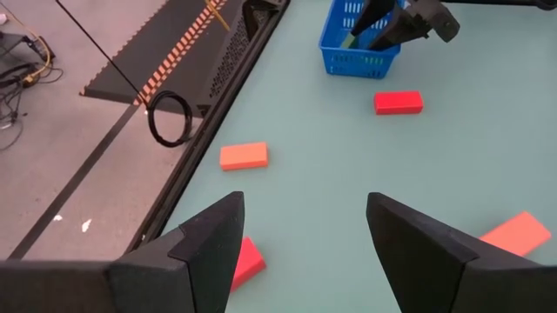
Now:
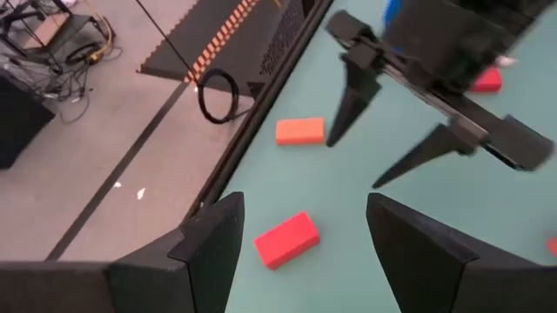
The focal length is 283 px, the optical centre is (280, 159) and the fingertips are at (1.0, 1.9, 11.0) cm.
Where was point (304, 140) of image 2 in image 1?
[248, 165]
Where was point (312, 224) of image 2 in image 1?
[257, 250]
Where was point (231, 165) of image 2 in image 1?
[175, 194]
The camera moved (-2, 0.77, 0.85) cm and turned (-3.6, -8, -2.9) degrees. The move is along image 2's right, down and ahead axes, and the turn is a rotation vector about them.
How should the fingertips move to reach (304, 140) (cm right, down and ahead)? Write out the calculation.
Match in image 1: (248, 165)
Lens distortion: small
Without the rotation = (248, 165) rotated by (3.6, 8, 2.9) degrees = (288, 147)
Disparity in x = 288 - 304 = -16 px
Pixels from centre = 288 - 280 = 8 px
Depth = (focal length * move right - pixels from centre * move ahead) / disparity = (283 * (-2) - 8 * 0.85) / (-16) = (-566 - 6.8) / (-16) = -572.8 / (-16) = 35.8 cm
Right of the camera = (x - centre x) * depth / focal length = (304 - 280) * 35.8 / 283 = 3.0 cm
Down from the camera = (y - centre y) * depth / focal length = (140 - 159) * 35.8 / 283 = -2.4 cm
From the fingertips = (right, down, depth) - fingertips = (3.0, -2.4, 35.8) - (1.0, 1.9, 11.0) = (2.0, -4.3, 24.8) cm
Between the fingers? no
